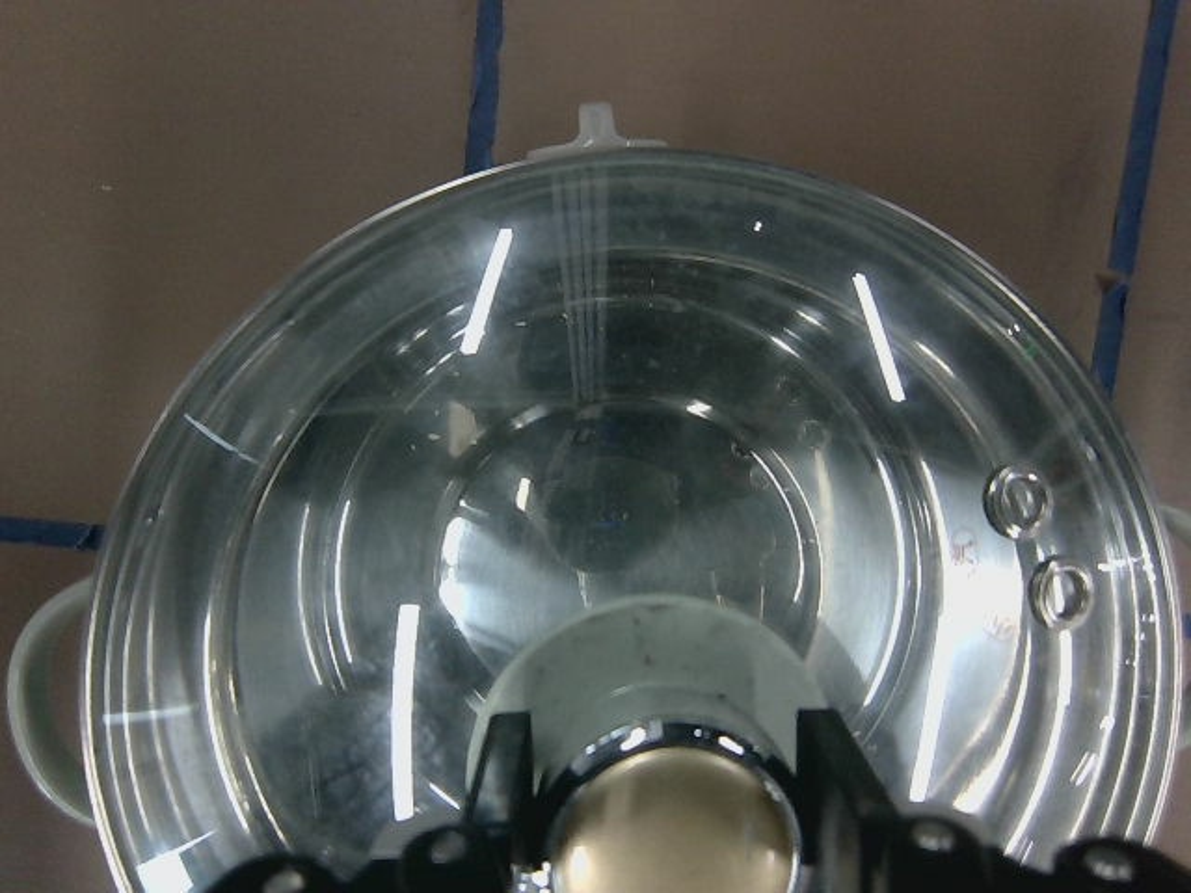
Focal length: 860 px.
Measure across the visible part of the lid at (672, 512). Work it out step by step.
Actual size ~ 22.4 cm
Endpoints: (110, 529), (1146, 498)
Size in pixels = sqrt((1146 - 110)**2 + (529 - 498)**2) = 1036 px
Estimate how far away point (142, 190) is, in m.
0.310
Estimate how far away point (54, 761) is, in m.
0.210
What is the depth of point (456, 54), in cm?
30.6
